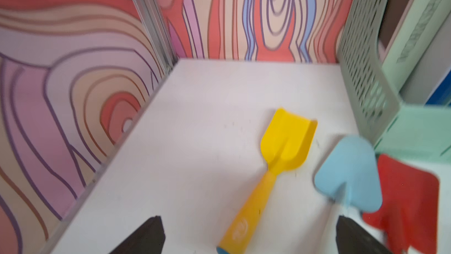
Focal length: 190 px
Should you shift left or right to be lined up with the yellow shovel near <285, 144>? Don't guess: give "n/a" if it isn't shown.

right

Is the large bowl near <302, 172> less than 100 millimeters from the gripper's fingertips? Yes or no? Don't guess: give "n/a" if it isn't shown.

n/a

